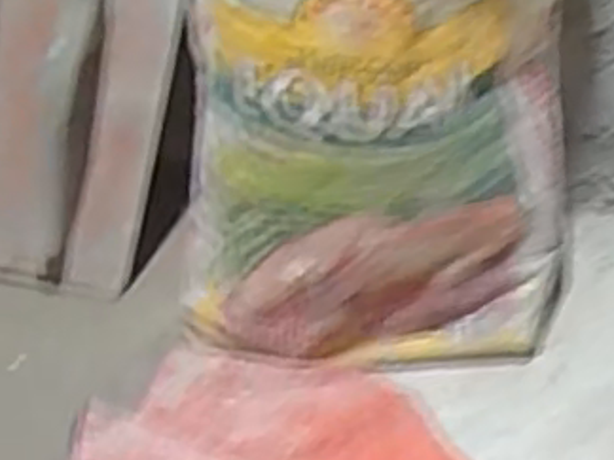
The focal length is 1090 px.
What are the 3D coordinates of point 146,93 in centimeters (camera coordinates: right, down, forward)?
(-13.2, -11.4, 92.9)

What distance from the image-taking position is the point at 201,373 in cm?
96.3

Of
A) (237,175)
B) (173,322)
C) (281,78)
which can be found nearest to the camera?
(281,78)

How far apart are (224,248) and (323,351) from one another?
129 millimetres

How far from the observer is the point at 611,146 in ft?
3.296

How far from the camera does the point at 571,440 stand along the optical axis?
913 mm

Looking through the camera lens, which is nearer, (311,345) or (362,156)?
(362,156)

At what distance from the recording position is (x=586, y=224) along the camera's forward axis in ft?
3.512

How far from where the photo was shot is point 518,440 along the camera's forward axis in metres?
0.912

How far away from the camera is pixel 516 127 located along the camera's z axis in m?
0.872

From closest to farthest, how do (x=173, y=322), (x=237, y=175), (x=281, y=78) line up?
(x=281, y=78) < (x=237, y=175) < (x=173, y=322)

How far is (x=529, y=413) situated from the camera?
933 millimetres

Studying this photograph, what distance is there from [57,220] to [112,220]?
51 millimetres

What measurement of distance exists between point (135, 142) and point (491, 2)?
33.8cm

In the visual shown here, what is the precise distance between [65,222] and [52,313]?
8.5 centimetres

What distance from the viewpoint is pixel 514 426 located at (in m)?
0.920

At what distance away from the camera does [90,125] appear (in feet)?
3.086

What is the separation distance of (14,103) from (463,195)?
0.405 metres

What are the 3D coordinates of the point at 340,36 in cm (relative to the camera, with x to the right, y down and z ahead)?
(2.4, -13.3, 75.2)

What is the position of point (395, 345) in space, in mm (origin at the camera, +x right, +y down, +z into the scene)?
(79, 102, 962)

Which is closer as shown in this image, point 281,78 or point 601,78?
point 281,78

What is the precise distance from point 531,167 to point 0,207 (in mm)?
481

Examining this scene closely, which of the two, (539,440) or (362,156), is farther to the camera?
(539,440)
